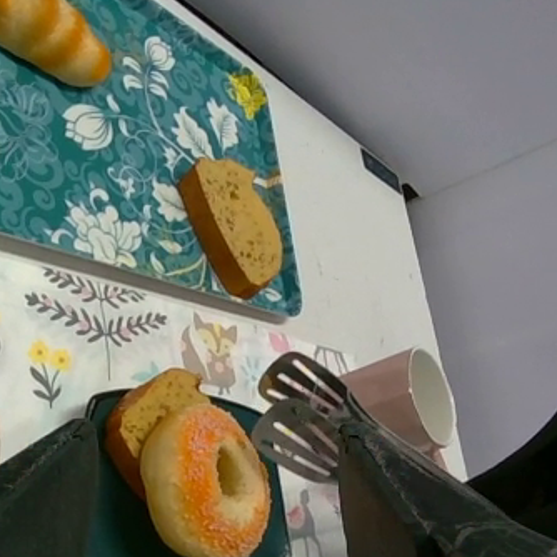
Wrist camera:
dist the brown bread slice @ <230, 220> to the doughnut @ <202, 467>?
~0.240 metres
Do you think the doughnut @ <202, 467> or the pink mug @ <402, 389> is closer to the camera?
the doughnut
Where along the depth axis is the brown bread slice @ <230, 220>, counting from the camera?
~0.527 metres
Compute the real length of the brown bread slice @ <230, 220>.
~0.112 metres
